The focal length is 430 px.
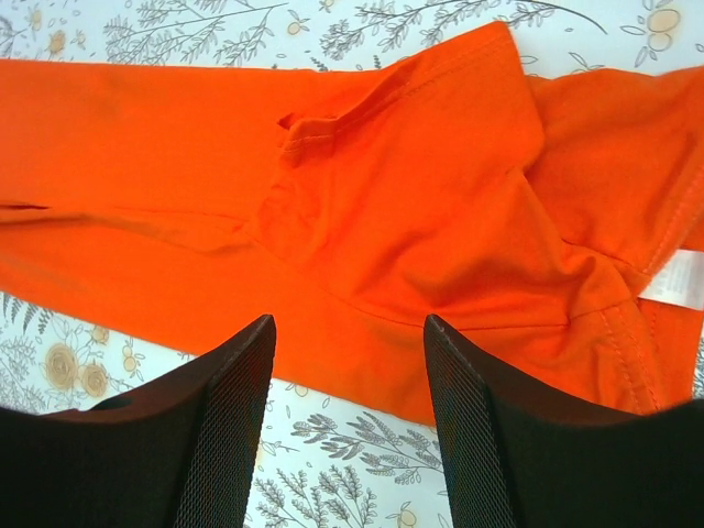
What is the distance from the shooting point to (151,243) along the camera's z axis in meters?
0.321

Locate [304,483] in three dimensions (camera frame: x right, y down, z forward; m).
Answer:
(-0.031, 0.139, 0.279)

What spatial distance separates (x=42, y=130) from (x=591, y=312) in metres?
0.433

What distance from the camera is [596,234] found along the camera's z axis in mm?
207

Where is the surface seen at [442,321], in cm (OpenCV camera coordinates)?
(2.8, 1.7, 13.6)

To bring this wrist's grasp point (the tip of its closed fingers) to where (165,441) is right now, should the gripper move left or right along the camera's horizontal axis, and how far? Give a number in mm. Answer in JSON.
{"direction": "left", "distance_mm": 26}

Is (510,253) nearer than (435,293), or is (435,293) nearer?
(510,253)

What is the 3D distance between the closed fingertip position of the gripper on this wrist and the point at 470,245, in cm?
8.8

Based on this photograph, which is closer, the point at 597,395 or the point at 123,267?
the point at 597,395

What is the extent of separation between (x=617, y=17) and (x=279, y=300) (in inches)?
9.41

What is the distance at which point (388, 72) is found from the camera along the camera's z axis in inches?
9.46

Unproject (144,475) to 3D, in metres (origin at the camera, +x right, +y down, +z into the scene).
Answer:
(-0.028, 0.028, 0.058)

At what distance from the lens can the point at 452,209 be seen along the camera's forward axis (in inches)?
9.20

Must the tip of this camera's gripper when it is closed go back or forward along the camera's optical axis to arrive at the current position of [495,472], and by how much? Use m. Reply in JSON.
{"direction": "back", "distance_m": 0.075}

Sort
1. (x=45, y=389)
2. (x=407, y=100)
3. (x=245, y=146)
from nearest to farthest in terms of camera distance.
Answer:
1. (x=407, y=100)
2. (x=245, y=146)
3. (x=45, y=389)

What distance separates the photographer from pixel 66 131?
0.354m

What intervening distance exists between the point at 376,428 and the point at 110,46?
1.164 ft

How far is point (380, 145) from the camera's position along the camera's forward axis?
24.8 centimetres

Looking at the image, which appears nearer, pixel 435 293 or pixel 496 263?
pixel 496 263

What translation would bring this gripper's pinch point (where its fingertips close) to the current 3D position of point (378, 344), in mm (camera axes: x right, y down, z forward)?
(17, 24, 99)

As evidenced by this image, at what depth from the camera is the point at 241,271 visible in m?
0.288

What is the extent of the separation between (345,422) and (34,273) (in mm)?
305

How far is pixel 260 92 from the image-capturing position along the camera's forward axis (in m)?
0.284

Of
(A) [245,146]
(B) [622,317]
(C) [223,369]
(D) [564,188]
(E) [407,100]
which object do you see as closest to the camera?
(C) [223,369]

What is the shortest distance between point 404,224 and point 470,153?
0.052 meters

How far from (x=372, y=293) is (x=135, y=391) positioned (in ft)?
0.564

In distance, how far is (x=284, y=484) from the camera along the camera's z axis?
28.4 cm
